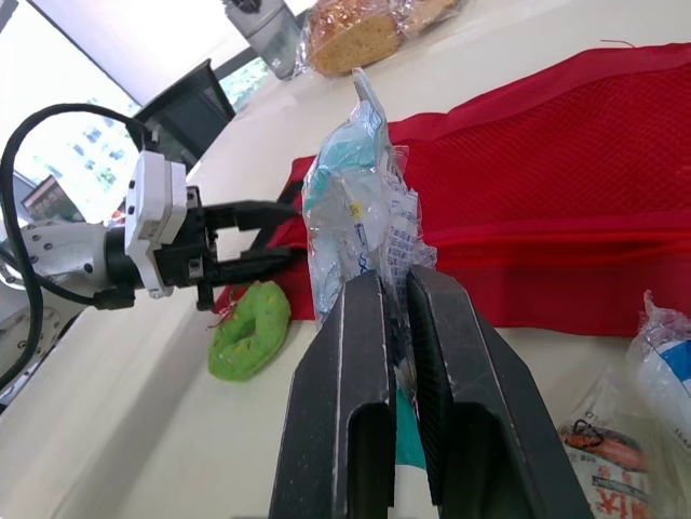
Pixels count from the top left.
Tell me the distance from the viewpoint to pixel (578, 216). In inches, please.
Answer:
Roughly 7.5in.
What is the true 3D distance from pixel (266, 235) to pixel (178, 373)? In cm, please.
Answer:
I'd say 13.4cm.
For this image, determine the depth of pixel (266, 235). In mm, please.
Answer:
Roughly 369mm.
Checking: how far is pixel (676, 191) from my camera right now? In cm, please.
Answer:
It's about 17.0cm away.
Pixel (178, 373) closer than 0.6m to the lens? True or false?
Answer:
True
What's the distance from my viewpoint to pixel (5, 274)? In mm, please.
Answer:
It's roughly 260mm from the lens.
